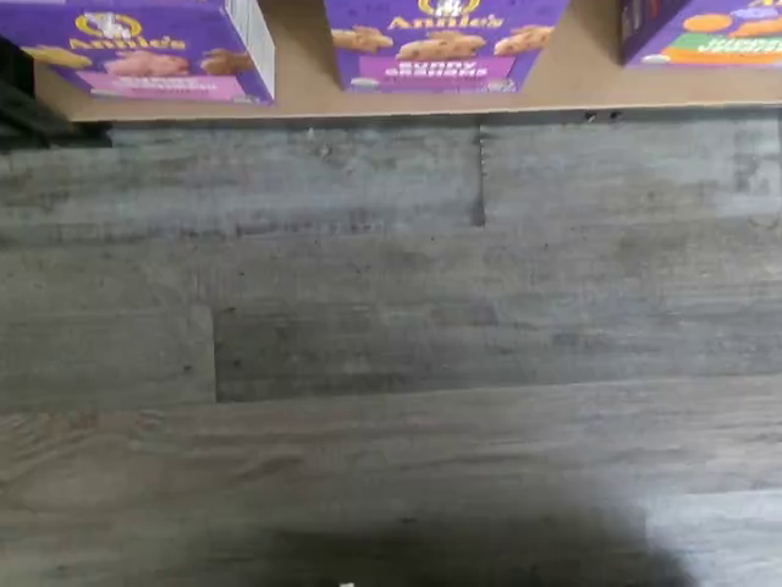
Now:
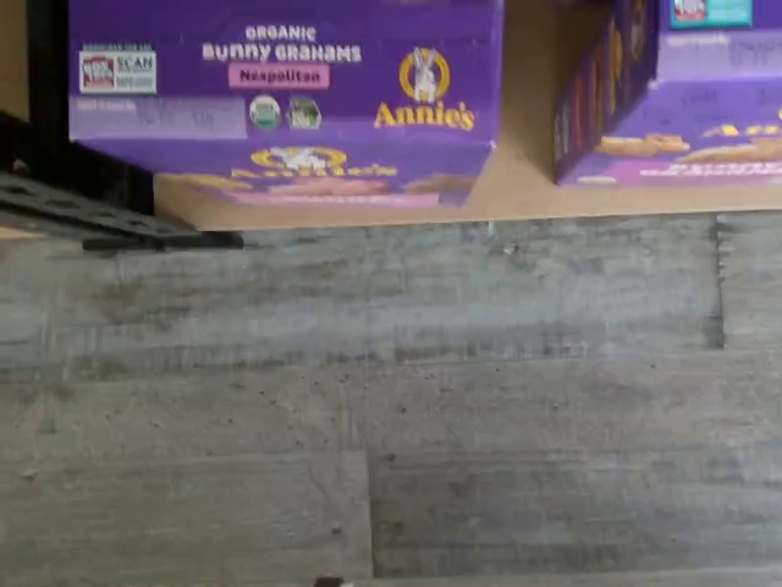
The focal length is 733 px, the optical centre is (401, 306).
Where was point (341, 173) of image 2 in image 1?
[146, 44]
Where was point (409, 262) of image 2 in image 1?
[246, 159]
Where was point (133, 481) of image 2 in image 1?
[22, 331]
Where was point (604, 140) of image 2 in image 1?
[332, 32]
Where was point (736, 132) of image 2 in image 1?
[406, 25]
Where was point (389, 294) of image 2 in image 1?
[230, 183]
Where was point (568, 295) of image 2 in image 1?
[369, 185]
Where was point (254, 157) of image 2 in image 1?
[77, 23]
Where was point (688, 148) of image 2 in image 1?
[392, 43]
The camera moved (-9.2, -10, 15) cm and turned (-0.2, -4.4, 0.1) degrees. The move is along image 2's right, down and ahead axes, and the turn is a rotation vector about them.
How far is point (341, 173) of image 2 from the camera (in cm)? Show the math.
In image 1: (146, 44)
Lens distortion: small
Without the rotation = (146, 44) rotated by (0.2, 4.4, -0.1) degrees = (207, 48)
Shift in x = 207 - 341 = -134 px
Pixels from centre = 207 - 401 = -194 px
Depth = (focal length × move right - pixels from centre × move ahead) / shift = (733 × (-9.2) - (-194) × 15) / (-134) = (-6743.6 - (-2910)) / (-134) = -3833.6 / (-134) = 28.6 cm
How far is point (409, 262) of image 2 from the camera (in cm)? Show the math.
In image 1: (246, 159)
Lens distortion: small
Without the rotation = (246, 159) rotated by (0.2, 4.4, -0.1) degrees = (304, 159)
Shift in x = 304 - 409 = -105 px
Pixels from centre = 304 - 401 = -97 px
Depth = (focal length × move right - pixels from centre × move ahead) / shift = (733 × (-9.2) - (-97) × 15) / (-105) = (-6743.6 - (-1455)) / (-105) = -5288.6 / (-105) = 50.4 cm
